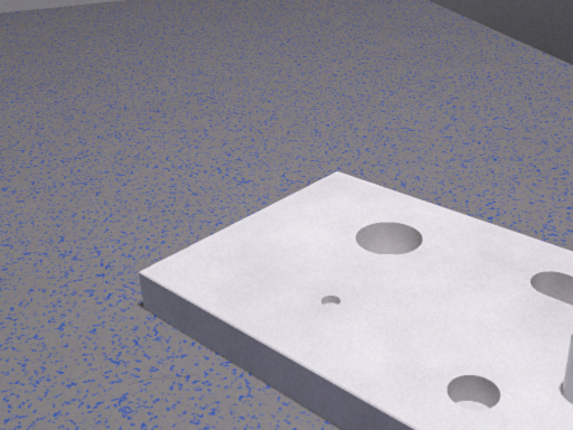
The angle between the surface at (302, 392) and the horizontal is 90 degrees.
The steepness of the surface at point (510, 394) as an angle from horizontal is 0 degrees.
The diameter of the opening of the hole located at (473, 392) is 0.6 inches.
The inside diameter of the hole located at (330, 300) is 0.3 inches.
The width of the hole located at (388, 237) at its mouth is 1.1 inches.
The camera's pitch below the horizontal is 28 degrees.
